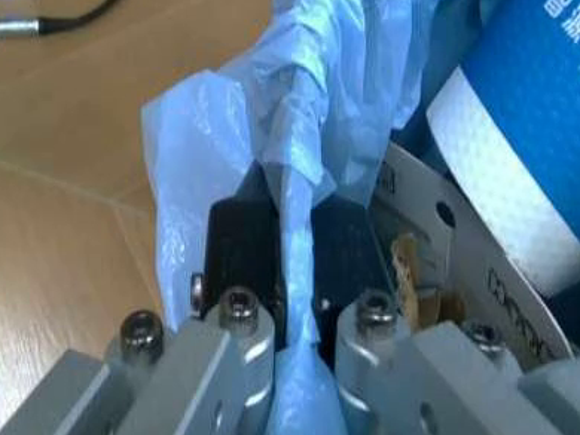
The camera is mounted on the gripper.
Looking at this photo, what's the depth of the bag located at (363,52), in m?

The depth is 0.115 meters.

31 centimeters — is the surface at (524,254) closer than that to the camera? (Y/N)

Y

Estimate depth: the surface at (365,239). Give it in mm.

Somewhere near 115 millimeters.

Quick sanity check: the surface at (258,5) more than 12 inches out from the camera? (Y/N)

Y

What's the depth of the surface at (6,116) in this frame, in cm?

Around 45.8 centimeters.

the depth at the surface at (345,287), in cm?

About 10.3 centimeters.

